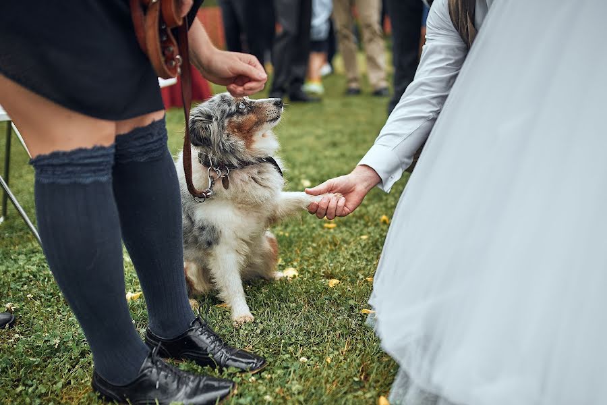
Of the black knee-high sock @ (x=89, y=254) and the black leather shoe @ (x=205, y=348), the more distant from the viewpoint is the black leather shoe.
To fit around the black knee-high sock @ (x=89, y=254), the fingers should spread 12.0 cm.
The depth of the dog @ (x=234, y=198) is 198.8 cm.
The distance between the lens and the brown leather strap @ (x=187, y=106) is 150.4 cm.
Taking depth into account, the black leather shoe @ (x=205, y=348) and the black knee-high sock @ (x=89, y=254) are 37.5 cm apart.
